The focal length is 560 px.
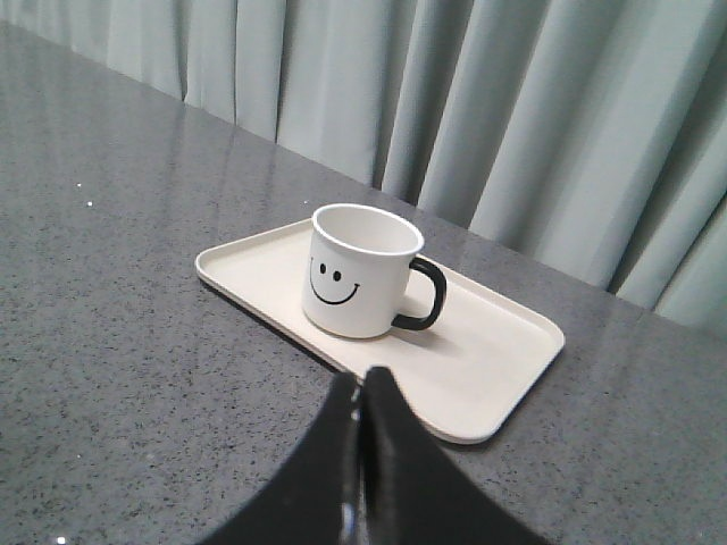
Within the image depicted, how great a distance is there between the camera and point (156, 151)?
0.758m

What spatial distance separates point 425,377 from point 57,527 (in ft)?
0.855

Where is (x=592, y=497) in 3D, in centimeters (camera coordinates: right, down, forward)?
(15.2, 15.6, 36.9)

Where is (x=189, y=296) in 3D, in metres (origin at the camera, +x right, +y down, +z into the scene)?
(-0.145, 0.032, 0.477)

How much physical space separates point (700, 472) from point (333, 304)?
298 millimetres

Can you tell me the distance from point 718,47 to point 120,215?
0.624 meters

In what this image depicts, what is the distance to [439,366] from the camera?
45.6cm

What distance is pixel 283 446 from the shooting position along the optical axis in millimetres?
354

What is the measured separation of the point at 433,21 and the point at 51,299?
0.524m

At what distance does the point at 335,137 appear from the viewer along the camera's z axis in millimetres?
828

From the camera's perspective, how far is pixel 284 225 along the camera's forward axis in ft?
2.103

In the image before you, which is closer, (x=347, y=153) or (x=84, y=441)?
(x=84, y=441)

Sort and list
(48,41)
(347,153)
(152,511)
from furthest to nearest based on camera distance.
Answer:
(48,41) > (347,153) > (152,511)

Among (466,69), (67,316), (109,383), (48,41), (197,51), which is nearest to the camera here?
(109,383)

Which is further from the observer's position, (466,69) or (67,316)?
(466,69)

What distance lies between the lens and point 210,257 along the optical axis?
524 mm

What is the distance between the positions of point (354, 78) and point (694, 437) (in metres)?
0.577

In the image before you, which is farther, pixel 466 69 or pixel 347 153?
pixel 347 153

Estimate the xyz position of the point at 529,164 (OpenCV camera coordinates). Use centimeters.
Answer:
(20.8, -11.7, 68.6)

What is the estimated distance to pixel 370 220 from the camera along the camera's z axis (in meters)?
0.499

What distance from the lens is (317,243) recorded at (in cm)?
43.8

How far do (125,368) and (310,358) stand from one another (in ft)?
0.433

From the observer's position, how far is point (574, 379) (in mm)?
485
